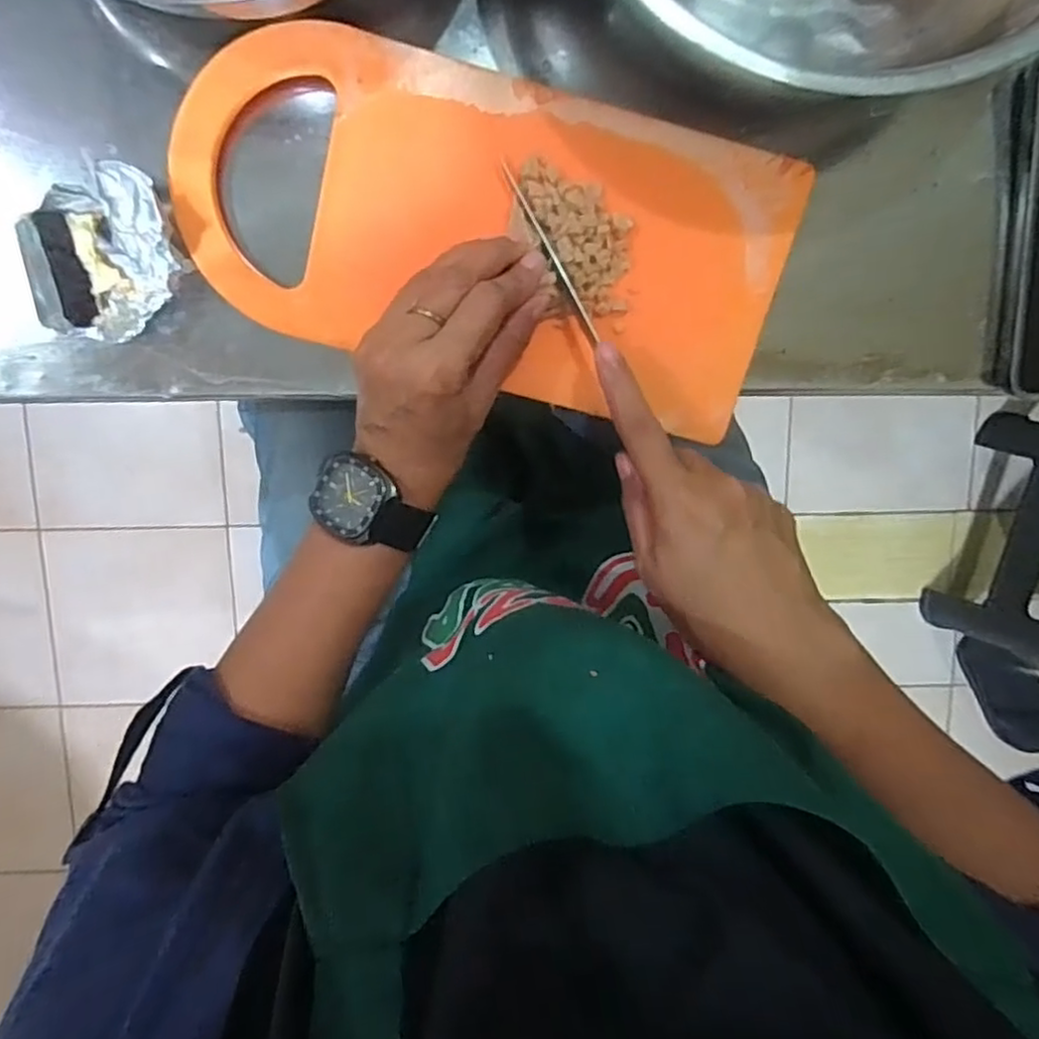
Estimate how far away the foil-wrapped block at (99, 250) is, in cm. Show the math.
Edges: (106, 158), (106, 342)
True size ≈ 9.0 cm
Apparent size = 342 - 158 = 184 px
Focal length ≈ 670 px
Distance = focal length × true size / apparent size = 670 × 9.0 / 184 = 32.8 cm
